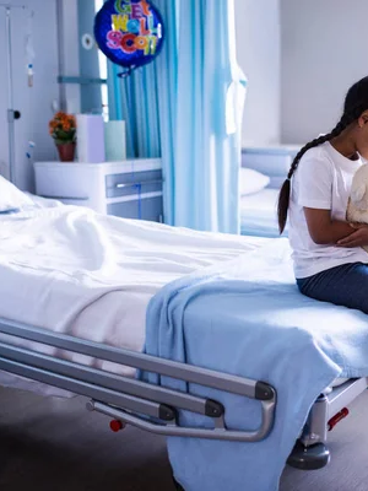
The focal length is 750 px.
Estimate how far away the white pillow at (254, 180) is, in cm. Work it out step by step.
Edge pixels: (239, 181), (270, 181)
Real size: about 18.2 cm
Size in pixels = 270 - 239 = 31 px
Distance = focal length * real size / size in pixels = 750 * 18.2 / 31 = 440.3 cm
